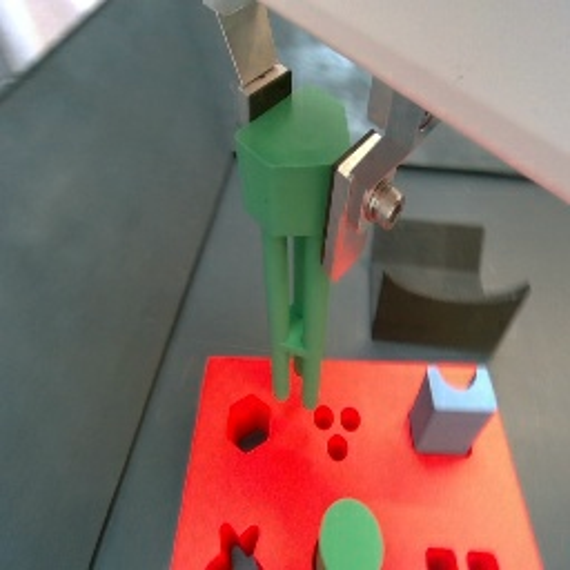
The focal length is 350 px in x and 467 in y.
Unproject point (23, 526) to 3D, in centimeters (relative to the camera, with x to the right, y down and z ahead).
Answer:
(-17.6, 12.4, 23.9)

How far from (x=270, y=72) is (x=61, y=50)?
34.0cm

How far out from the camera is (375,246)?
1.311 feet

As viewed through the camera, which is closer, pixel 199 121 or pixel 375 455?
pixel 375 455

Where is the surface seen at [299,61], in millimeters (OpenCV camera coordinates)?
(31, -246, 503)

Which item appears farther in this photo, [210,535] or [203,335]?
[203,335]

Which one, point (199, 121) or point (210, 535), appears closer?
point (210, 535)

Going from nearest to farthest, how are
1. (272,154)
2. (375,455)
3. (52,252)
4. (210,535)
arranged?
1. (272,154)
2. (210,535)
3. (375,455)
4. (52,252)

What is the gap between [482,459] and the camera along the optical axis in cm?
24.5

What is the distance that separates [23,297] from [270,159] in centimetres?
25.5

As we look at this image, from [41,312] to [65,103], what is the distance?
0.170 metres

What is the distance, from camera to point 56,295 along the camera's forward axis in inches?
11.54

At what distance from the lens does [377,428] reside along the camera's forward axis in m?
0.260

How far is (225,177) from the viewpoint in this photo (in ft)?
1.674

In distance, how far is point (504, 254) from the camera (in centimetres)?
40.8

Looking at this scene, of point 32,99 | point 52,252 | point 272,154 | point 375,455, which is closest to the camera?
point 272,154

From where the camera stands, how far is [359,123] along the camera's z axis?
19.41 inches

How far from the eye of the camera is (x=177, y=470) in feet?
0.986

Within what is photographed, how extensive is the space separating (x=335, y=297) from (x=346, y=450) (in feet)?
0.501

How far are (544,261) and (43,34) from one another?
905mm

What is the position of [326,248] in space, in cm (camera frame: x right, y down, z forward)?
(2.0, -1.2, 14.8)

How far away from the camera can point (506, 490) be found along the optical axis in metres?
0.233

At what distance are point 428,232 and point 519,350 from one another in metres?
0.126
